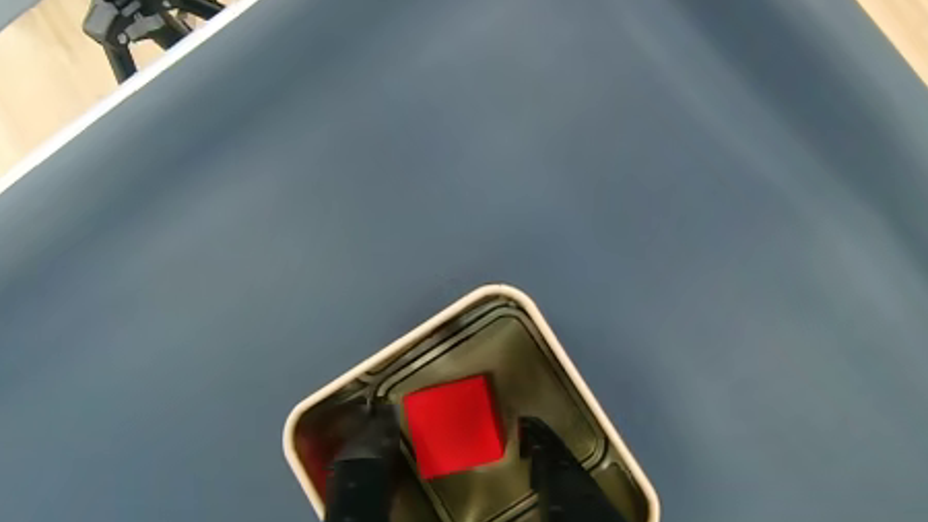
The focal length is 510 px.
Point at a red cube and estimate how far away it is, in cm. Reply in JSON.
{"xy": [452, 428], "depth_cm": 15.2}
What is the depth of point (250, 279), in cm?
20.2
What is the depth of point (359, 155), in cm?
20.2
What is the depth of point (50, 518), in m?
0.207
